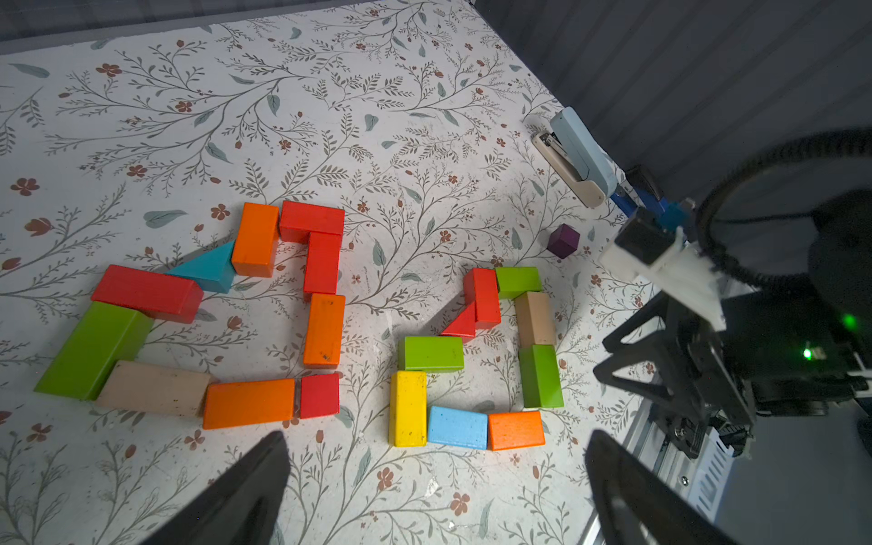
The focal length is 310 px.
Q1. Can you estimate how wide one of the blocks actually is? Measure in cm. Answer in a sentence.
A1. My estimate is 2.9 cm.

